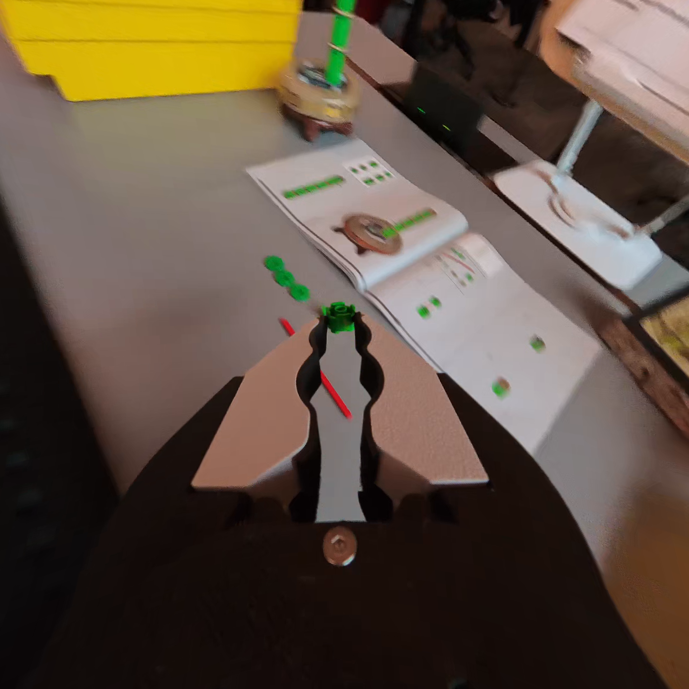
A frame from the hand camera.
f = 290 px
Which is farther away in this picture, the surface at (534, 41) or the surface at (625, 516)? Answer in a sentence. -> Of the pair the surface at (534, 41) and the surface at (625, 516), the one farther out is the surface at (534, 41).
So how far away from us is the surface at (524, 290) in this picture (cm)? Answer in a sentence. -> The camera's distance to the surface at (524, 290) comes out to 31.9cm.
Say whether the surface at (346, 242) sits closer to the lens than the surface at (76, 281) does. -> Nope.
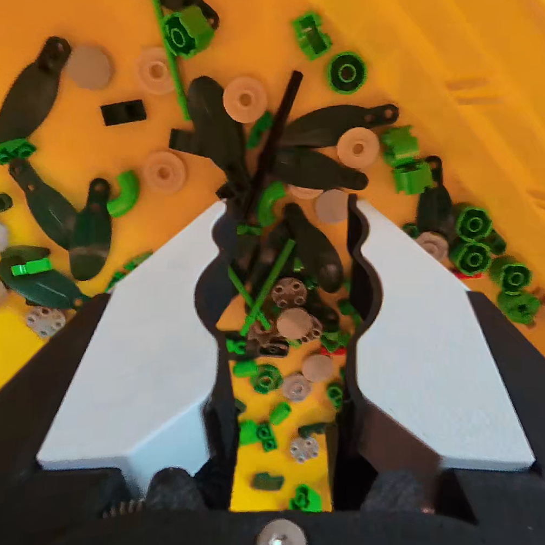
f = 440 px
Which is farther away in this picture, the surface at (61, 415) or the surface at (400, 87)? Answer in a sentence. -> Of the pair the surface at (61, 415) and the surface at (400, 87), the one farther out is the surface at (400, 87).
So how far away from us is the surface at (23, 80) in this picture (cm)? Answer in a sentence. -> The camera's distance to the surface at (23, 80) comes out to 16.5cm.
Say whether the surface at (12, 325) sits closer to the lens than the surface at (251, 483) does. -> Yep.
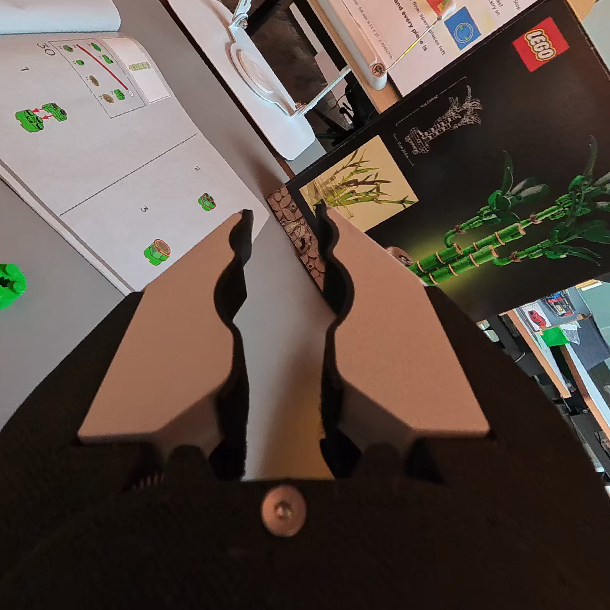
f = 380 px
Which is farther away in this picture, the surface at (143, 254) or the surface at (262, 109)? Answer in a sentence. -> Of the pair the surface at (143, 254) and the surface at (262, 109), the one farther out is the surface at (262, 109).
So how far away from us is the surface at (391, 11) in this picture (cm)? Answer in a sentence. -> The camera's distance to the surface at (391, 11) comes out to 31.7cm.
